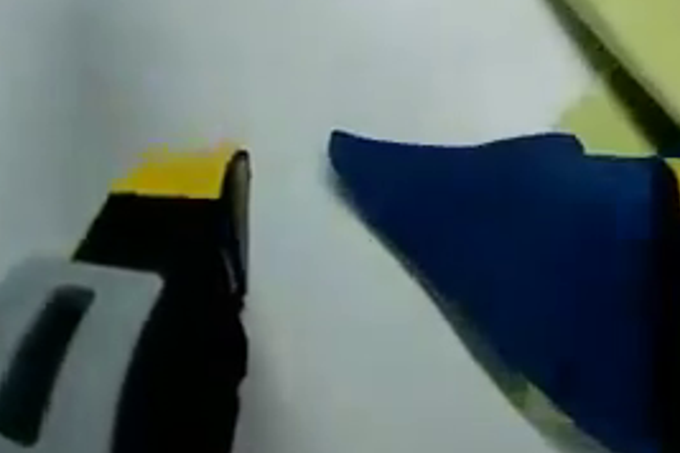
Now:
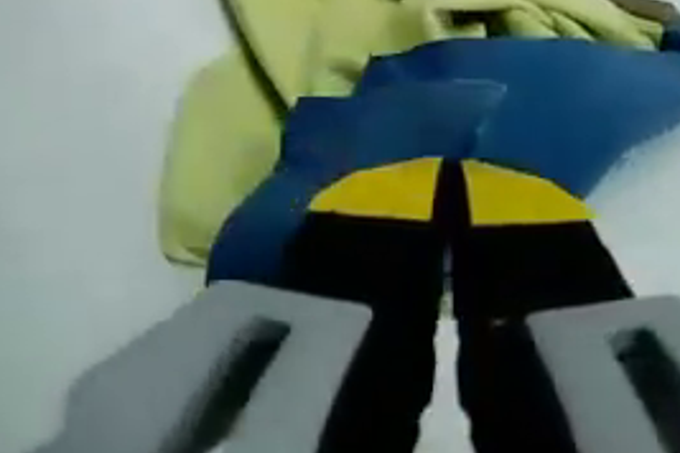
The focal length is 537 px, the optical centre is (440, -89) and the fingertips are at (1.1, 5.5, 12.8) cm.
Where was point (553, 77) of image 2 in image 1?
out of view
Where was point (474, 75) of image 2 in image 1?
out of view
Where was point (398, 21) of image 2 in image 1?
out of view
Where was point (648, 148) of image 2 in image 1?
out of view
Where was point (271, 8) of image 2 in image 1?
[637, 10]
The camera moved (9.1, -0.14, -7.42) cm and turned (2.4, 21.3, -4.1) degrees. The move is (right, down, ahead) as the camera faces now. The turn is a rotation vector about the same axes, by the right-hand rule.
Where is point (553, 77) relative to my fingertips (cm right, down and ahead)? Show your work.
Match in image 1: out of view, so can't triangulate
Depth by eye ≈ 22.4 cm
Right of the camera ≈ 5.0 cm
Down from the camera ≈ 7.3 cm
Offset = (right, down, depth) - fingertips = (5.0, 7.3, 22.4) - (1.1, 5.5, 12.8) = (3.9, 1.8, 9.6) cm
If I closed now, would that point be between the fingertips? no
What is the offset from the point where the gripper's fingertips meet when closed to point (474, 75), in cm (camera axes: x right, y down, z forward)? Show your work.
Match in image 1: out of view, so can't triangulate
Depth by eye ≈ 21.4 cm
Right of the camera ≈ 1.4 cm
Down from the camera ≈ 6.7 cm
Offset = (right, down, depth) - fingertips = (1.4, 6.7, 21.4) - (1.1, 5.5, 12.8) = (0.3, 1.2, 8.6) cm
If I closed now, would that point be between the fingertips? no
